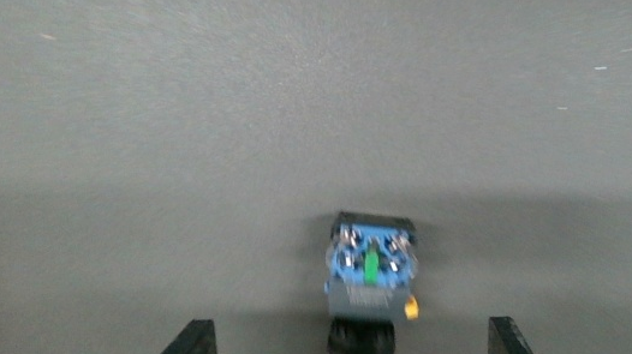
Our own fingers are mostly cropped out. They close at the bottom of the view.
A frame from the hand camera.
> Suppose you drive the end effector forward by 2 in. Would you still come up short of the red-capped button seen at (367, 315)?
Nope
